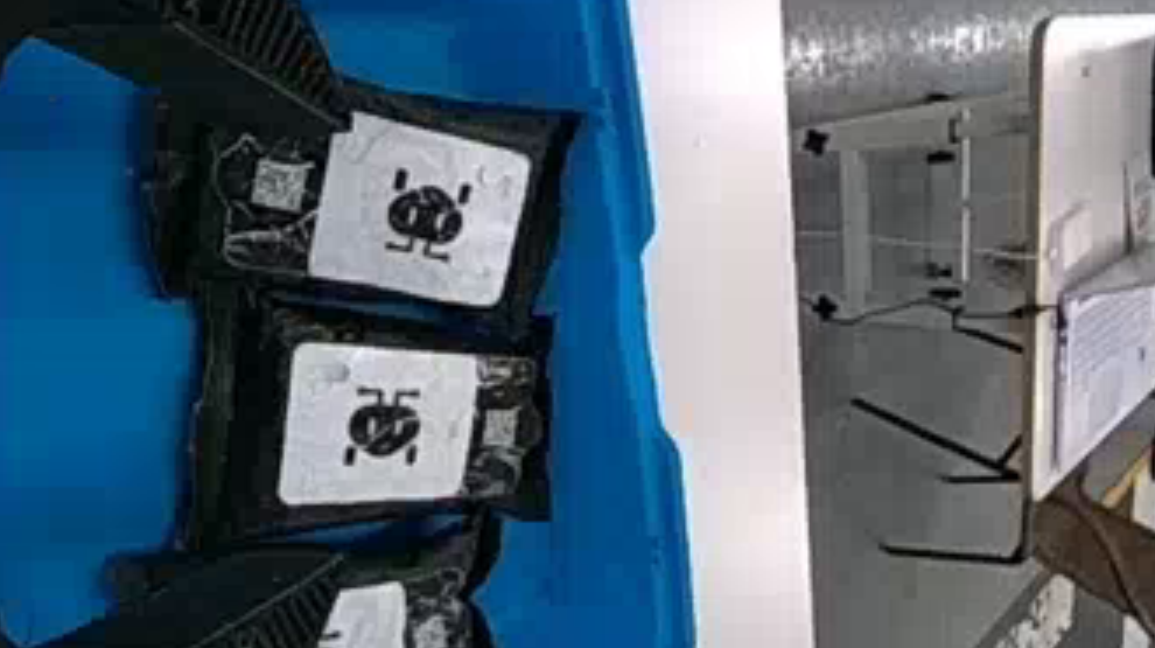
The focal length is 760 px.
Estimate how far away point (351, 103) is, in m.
0.229
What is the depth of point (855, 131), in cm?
113.4
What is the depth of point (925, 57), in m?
2.036
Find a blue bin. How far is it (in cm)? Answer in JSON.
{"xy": [477, 12], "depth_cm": 28.4}
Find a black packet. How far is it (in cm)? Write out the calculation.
Pixel: (397, 211)
Edge pixels: (153, 175), (557, 218)
Size in the image = √((557 − 153)² + (218 − 175)²) = 406 px
Physical size ≈ 12.8 cm
Depth = focal length × physical size / size in the image = 760 × 12.8 / 406 = 24.0 cm
